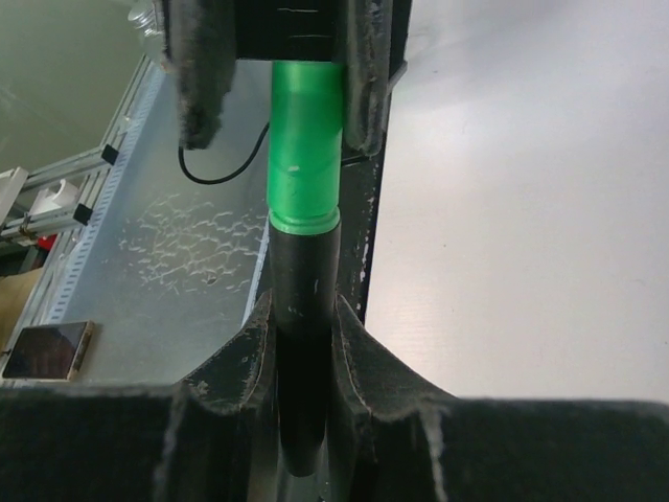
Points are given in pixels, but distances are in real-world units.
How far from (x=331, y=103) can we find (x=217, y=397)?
0.188 ft

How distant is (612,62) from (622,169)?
11.6 centimetres

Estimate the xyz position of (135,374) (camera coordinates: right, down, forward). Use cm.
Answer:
(-22.2, 13.8, 48.8)

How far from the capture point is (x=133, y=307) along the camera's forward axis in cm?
54.6

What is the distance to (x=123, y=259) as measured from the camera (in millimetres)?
603

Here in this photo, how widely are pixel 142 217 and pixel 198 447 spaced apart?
25.67 inches

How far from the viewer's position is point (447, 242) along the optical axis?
0.39 m

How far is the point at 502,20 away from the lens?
0.49m

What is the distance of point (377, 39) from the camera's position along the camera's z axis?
0.08 meters

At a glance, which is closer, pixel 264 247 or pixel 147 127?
pixel 264 247

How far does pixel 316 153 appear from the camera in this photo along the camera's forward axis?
90 mm

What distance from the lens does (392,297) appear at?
1.284ft

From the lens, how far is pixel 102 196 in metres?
0.72

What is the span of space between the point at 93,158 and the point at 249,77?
1.037 ft

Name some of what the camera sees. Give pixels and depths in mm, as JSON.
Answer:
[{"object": "thick black marker", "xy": [302, 272], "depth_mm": 102}, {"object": "bright green cap", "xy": [306, 146], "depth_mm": 89}]

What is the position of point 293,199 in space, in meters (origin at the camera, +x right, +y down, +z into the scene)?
(-0.009, -0.011, 0.094)

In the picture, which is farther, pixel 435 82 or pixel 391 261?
pixel 435 82

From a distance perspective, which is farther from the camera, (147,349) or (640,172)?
(147,349)
